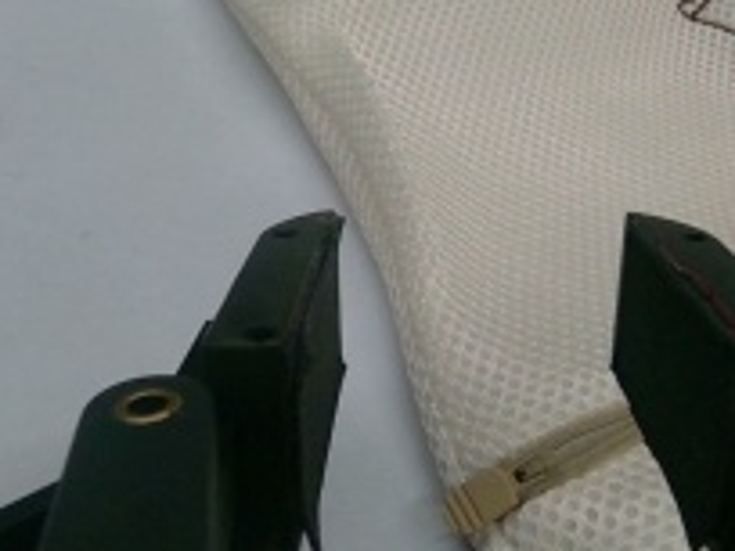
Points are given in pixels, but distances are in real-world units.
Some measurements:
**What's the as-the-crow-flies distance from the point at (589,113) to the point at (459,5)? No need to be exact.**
About 60 mm

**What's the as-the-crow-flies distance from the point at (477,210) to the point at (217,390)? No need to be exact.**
About 169 mm

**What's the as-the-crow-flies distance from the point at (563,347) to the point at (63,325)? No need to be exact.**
About 128 mm

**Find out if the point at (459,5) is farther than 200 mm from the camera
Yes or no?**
Yes

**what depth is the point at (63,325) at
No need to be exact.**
About 202 mm

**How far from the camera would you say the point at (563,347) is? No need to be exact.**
About 201 mm

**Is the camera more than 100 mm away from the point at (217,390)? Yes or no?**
No

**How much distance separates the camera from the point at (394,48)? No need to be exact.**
About 261 mm

